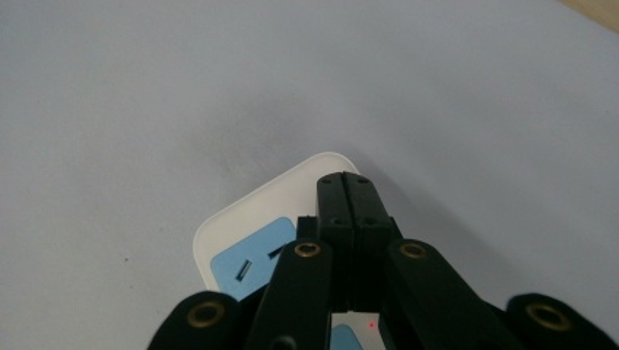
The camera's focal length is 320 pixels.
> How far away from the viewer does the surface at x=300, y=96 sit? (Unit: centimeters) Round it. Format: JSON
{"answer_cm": 16}
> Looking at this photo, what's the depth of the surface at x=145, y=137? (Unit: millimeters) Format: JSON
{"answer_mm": 172}
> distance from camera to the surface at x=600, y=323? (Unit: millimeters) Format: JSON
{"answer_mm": 118}
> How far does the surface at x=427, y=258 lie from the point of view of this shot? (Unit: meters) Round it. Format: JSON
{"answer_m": 0.07}
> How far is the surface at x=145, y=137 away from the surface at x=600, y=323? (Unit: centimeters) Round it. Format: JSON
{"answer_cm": 22}
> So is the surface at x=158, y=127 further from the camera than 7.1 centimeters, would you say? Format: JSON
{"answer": true}
